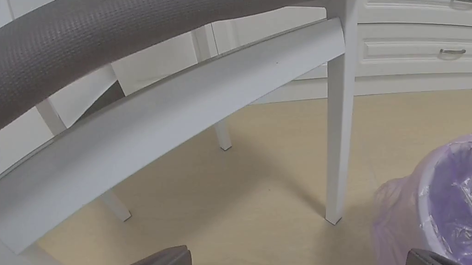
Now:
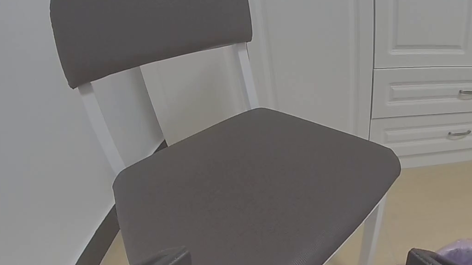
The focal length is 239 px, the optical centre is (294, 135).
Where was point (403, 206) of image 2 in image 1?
[389, 130]
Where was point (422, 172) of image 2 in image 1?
[410, 97]
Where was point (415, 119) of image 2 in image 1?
[400, 29]
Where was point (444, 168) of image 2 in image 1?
[435, 95]
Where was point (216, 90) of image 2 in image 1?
out of view
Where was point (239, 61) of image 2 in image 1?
out of view
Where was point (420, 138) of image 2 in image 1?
[407, 54]
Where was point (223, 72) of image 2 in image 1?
out of view
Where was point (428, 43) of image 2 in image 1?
out of view
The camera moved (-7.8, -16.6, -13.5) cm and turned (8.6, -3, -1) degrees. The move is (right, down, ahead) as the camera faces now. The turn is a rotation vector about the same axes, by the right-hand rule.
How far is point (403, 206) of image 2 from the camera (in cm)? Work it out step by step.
Same point in image 1: (389, 130)
Lens distortion: too large to triangulate
Depth by eye ≈ 79.2 cm
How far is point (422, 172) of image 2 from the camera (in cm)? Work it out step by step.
Same point in image 1: (410, 97)
Lens distortion: too large to triangulate
Depth by eye ≈ 93.7 cm
